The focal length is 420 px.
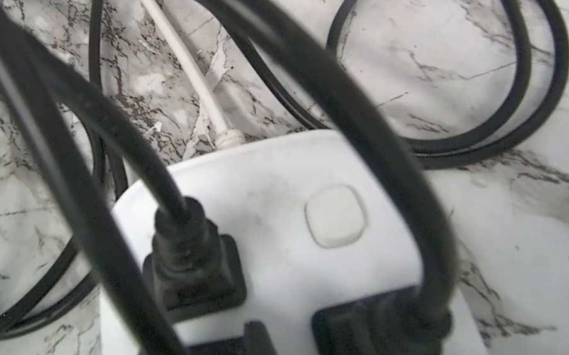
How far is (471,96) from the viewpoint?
175mm

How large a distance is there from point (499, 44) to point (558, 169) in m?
0.052

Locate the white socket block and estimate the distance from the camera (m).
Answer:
(337, 272), 0.108 m

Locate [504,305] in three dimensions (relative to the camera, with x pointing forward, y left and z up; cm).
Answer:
(14.8, -6.4, -3.4)

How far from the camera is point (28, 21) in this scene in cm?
17.8

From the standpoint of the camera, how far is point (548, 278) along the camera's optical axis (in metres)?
0.152

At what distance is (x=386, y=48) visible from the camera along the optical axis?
0.180 metres

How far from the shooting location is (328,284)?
0.350ft

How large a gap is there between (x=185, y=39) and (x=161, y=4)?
0.080ft

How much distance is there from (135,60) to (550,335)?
169 mm

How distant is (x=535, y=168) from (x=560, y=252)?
0.088 feet

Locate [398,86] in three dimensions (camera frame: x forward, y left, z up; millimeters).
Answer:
(174, -43, 35)

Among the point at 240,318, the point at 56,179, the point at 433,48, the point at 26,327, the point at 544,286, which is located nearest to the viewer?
the point at 56,179

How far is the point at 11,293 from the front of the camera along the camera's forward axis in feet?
0.445

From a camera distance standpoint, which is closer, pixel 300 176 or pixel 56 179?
pixel 56 179

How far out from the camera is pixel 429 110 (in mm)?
172

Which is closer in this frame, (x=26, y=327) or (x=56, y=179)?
(x=56, y=179)

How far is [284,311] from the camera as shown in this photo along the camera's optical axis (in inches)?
4.08
